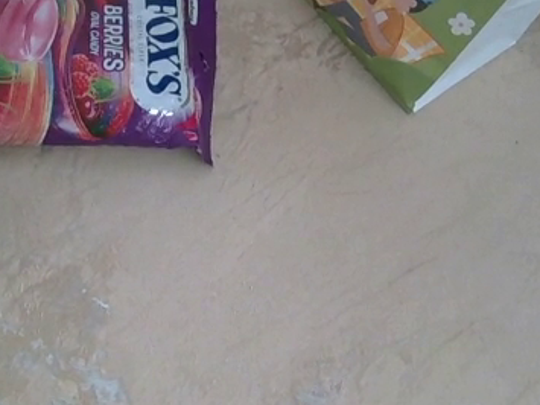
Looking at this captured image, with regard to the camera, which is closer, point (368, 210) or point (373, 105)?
point (368, 210)

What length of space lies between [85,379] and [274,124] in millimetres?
186

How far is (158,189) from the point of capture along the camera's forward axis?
0.336 metres

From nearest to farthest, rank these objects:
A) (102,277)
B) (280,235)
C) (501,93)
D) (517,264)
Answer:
(102,277), (280,235), (517,264), (501,93)

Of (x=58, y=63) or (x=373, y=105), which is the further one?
(x=373, y=105)

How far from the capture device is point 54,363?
28.7 centimetres

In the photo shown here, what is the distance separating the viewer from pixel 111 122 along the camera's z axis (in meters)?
0.317

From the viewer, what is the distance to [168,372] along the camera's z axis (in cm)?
29.8

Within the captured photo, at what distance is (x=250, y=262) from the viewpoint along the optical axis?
33.1cm

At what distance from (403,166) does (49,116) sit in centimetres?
21.3

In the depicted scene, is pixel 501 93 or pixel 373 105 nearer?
pixel 373 105

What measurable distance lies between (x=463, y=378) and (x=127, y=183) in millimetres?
217

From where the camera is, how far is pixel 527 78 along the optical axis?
42.8 cm

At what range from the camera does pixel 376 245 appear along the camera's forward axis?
0.353 meters

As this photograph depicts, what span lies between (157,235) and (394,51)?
176 millimetres

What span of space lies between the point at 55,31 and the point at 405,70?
0.670ft

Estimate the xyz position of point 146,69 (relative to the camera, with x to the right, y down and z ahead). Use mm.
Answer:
(-69, -73, 328)

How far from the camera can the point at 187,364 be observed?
30.2 cm

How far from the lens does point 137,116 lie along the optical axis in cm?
32.0

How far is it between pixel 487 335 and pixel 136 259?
0.204m

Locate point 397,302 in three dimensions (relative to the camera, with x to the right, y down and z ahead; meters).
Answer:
(0.072, 0.057, 0.341)

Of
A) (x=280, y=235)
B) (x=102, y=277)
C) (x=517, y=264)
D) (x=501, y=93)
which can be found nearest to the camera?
(x=102, y=277)

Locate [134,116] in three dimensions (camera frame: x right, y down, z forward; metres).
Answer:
(-0.074, -0.046, 0.319)
